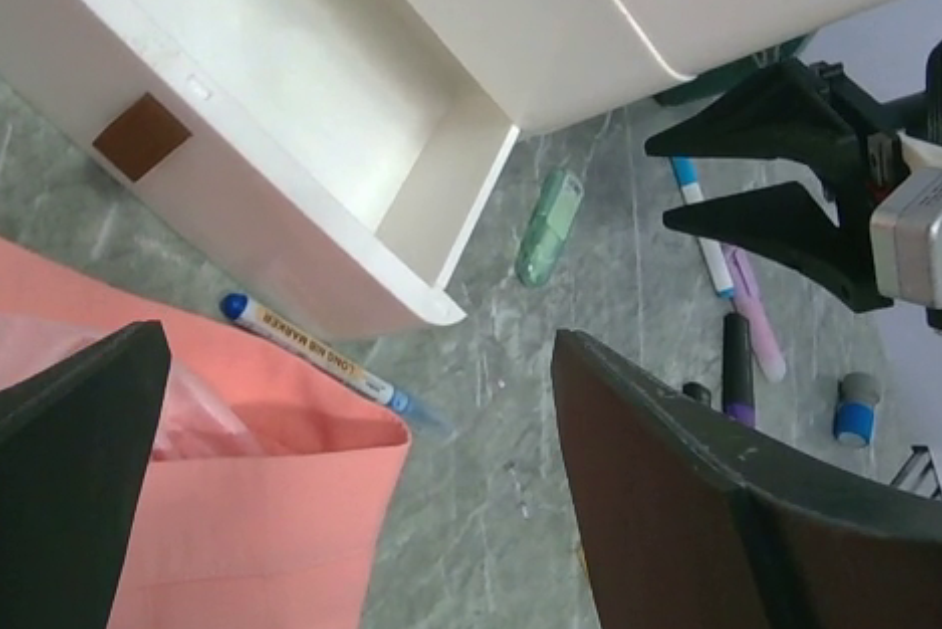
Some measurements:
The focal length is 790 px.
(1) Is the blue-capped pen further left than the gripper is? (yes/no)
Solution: yes
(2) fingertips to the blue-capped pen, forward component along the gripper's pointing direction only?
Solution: 4.0 inches or so.
